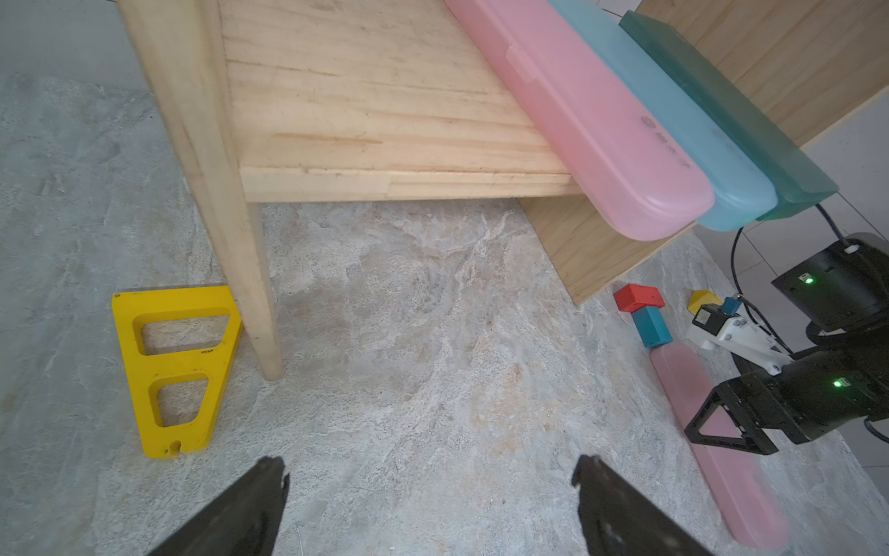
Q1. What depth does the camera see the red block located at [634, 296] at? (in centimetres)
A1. The red block located at [634, 296] sits about 44.5 centimetres away.

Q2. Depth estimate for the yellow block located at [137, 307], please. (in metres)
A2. Close to 0.249 metres.

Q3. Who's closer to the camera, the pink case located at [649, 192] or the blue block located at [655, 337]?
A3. The pink case, I think.

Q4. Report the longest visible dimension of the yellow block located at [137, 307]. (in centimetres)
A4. I'd put the yellow block located at [137, 307] at 12.4 centimetres.

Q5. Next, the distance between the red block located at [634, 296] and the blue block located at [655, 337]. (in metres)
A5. About 0.058 metres apart.

